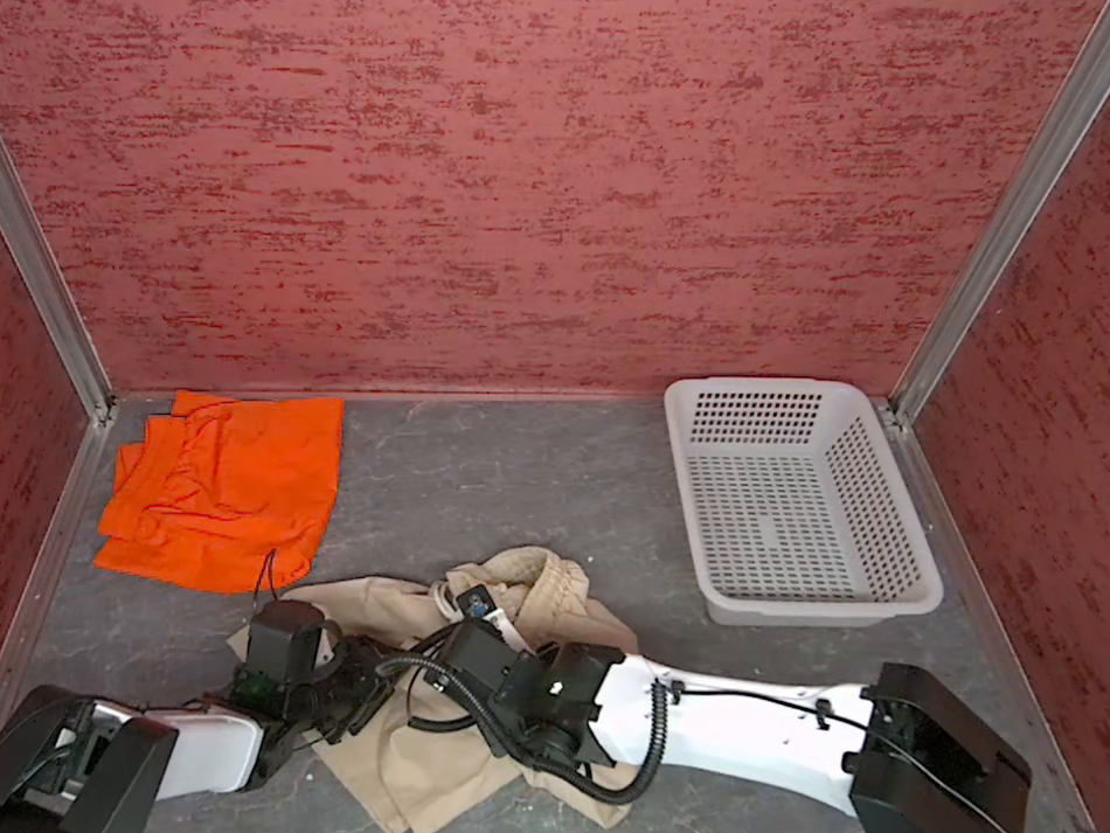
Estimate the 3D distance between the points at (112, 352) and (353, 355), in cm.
34.4
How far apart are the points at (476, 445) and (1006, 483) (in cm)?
68.1
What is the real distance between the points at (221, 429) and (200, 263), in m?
0.218
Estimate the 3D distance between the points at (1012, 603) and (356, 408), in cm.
89.3
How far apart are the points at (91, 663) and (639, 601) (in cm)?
64.4
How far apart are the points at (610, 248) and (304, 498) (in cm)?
50.9
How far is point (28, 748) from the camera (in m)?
0.485
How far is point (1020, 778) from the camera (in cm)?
49.5
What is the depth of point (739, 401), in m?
1.129
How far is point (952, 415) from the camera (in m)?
1.180
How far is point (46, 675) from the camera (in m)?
0.967
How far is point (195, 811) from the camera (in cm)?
86.0
